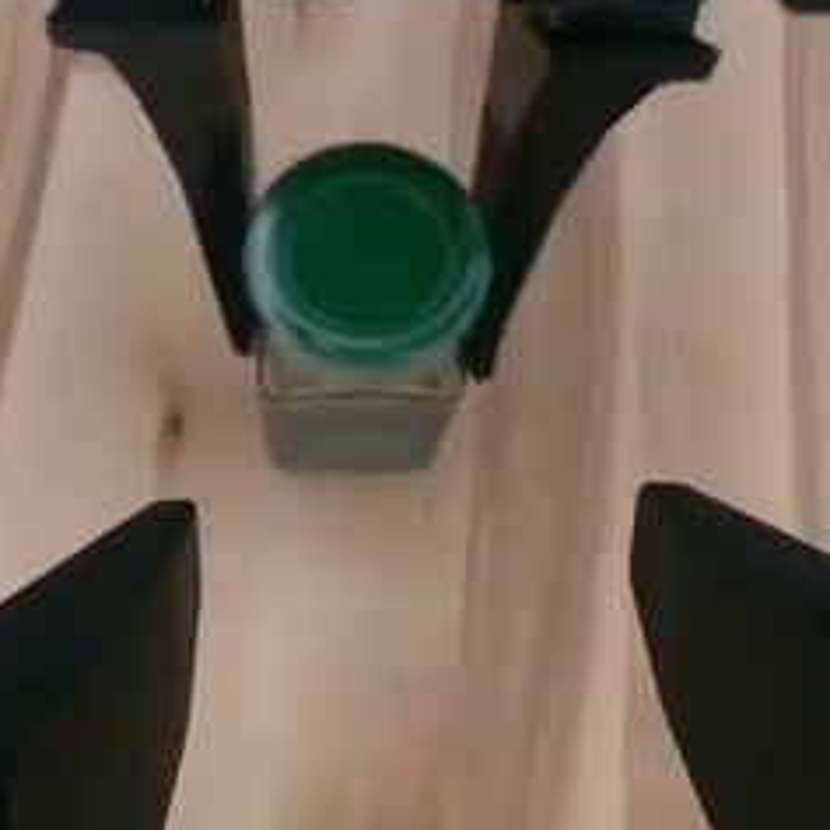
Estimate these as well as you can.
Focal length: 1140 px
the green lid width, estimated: 4.4cm.
